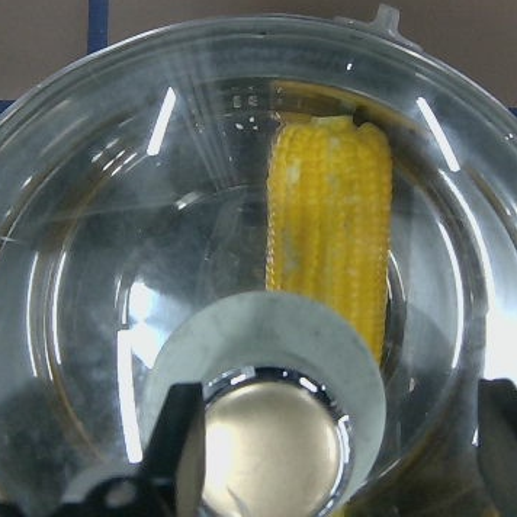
Relative to the end effector, the knob at (272, 443) falls on the left.
